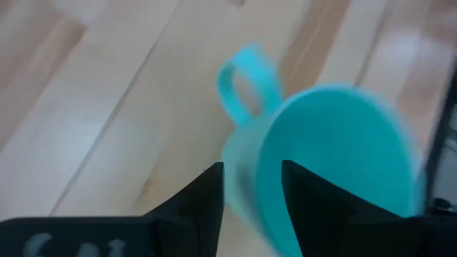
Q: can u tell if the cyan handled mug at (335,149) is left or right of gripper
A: Right
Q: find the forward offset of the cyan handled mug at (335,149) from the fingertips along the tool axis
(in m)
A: Around 0.030 meters
